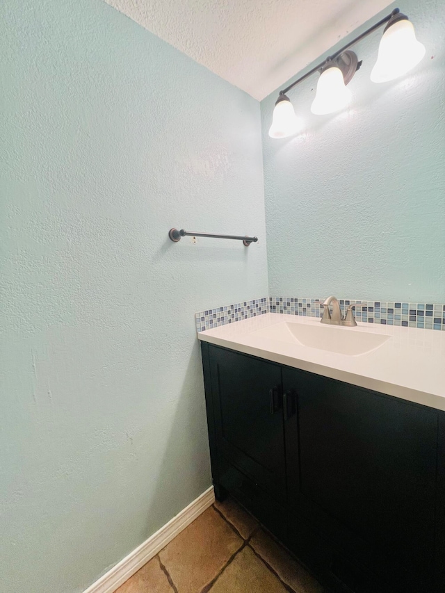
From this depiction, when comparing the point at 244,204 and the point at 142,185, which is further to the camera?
the point at 244,204

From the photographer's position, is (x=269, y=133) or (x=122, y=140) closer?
(x=122, y=140)

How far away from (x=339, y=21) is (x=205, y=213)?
36.0 inches

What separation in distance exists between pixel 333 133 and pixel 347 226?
44 cm

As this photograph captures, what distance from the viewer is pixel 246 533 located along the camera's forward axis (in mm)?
1049

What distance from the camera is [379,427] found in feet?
1.97

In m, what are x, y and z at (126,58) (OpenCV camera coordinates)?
(-0.36, -0.88, 0.88)

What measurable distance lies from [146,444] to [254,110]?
1745mm

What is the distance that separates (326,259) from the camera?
1200 millimetres

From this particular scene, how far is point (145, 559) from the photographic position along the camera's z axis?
3.18 feet

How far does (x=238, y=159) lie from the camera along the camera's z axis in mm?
1263

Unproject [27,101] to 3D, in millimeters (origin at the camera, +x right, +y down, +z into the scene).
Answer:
(-565, -566, 689)

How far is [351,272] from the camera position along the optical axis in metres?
1.12

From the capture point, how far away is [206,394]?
1.16 metres

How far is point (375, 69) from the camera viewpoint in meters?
0.85

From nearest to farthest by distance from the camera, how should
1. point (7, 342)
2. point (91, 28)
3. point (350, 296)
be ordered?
point (7, 342) < point (91, 28) < point (350, 296)

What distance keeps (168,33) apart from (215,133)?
0.37 meters

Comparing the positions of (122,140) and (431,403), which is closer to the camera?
(431,403)

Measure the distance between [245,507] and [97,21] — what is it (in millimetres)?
1954

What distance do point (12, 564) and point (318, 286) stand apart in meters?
1.50

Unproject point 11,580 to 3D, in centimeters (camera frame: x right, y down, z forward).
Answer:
(-62, 84, 70)

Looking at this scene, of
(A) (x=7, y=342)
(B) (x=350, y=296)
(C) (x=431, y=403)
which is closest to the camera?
(C) (x=431, y=403)

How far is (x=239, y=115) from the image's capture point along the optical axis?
125cm
